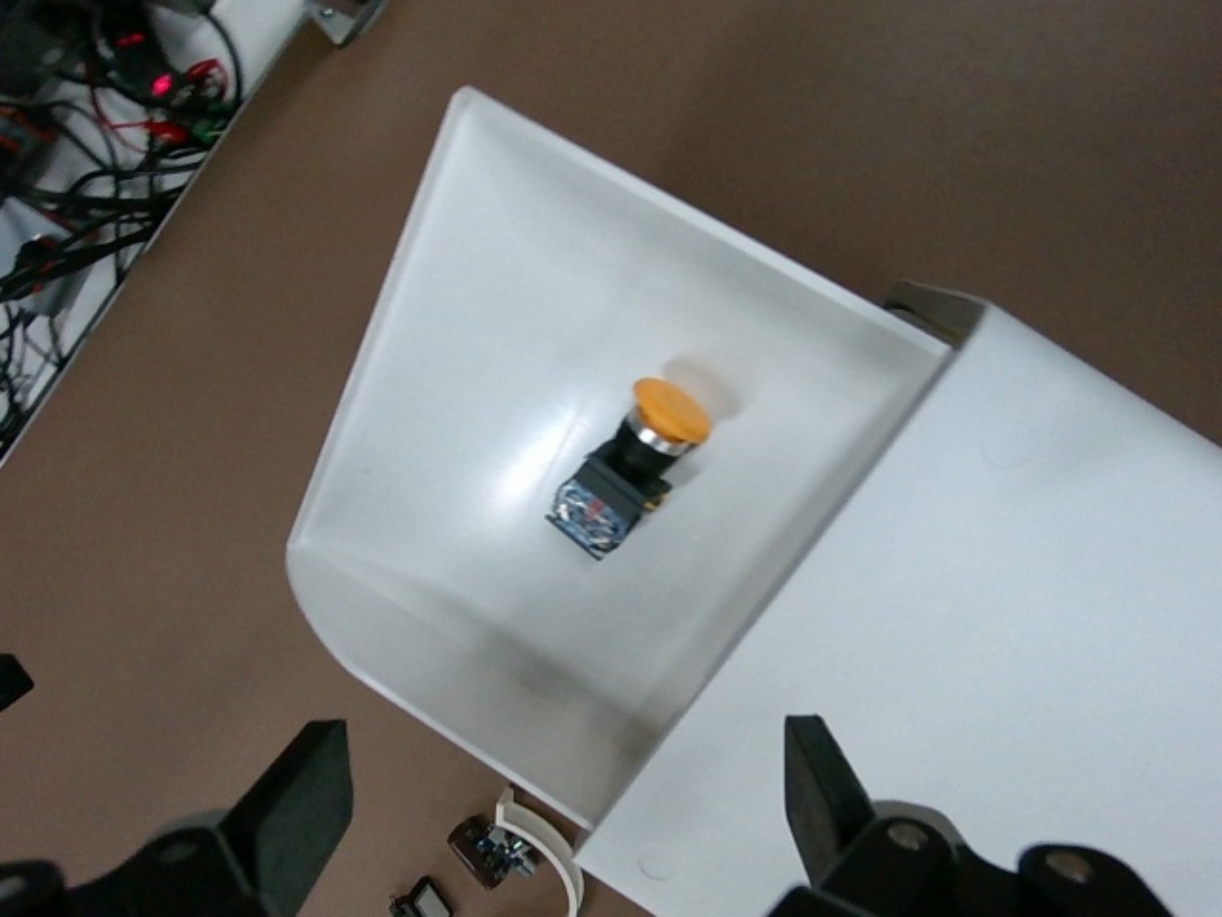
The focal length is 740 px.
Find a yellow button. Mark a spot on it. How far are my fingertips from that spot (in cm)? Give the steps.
Where the fingertips would meet: at (566, 730), depth: about 16.4 cm
Yellow button: at (673, 411), depth: about 31.0 cm
Forward = object depth - fingertip depth = 31.0 - 16.4 = 14.6 cm
Right of the fingertips: about 3.5 cm
Down from the fingertips: about -8.1 cm
Distance = sqrt(forward^2 + right^2 + down^2) = sqrt(14.6^2 + 3.5^2 + (-8.1)^2) = 17.1 cm
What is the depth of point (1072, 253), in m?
0.456
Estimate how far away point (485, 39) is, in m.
0.512
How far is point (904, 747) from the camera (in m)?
0.268
